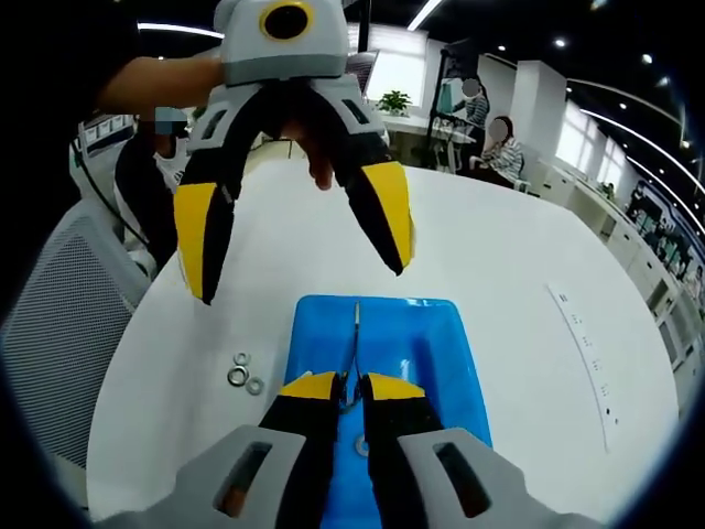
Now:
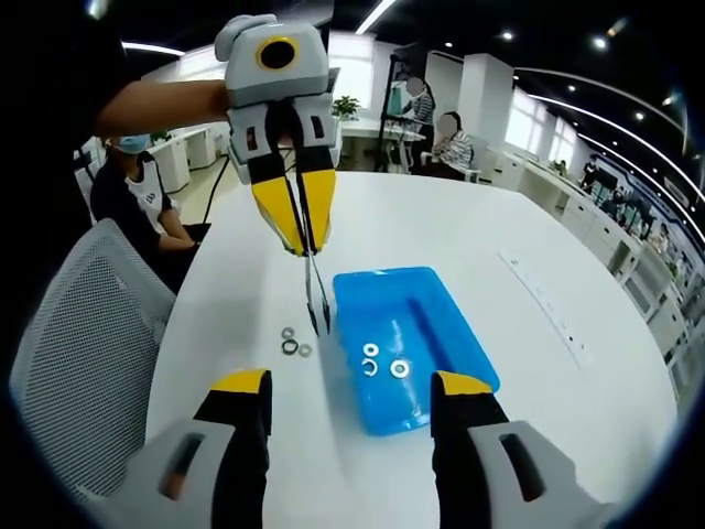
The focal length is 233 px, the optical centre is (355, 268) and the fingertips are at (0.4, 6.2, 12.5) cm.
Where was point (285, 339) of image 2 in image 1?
[237, 367]
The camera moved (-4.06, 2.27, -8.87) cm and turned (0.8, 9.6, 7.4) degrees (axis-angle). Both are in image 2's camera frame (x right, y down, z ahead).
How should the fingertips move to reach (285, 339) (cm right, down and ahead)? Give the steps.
Match in image 1: (237, 367)
Lens distortion: too large to triangulate
Depth ≈ 24.0 cm
Right of the camera ≈ -7.6 cm
Down from the camera ≈ 7.8 cm
Offset = (right, down, depth) - fingertips = (-7.6, 7.8, 24.0) - (0.4, 6.2, 12.5) = (-8.0, 1.6, 11.5) cm
Would the fingertips close on that exact spot? no
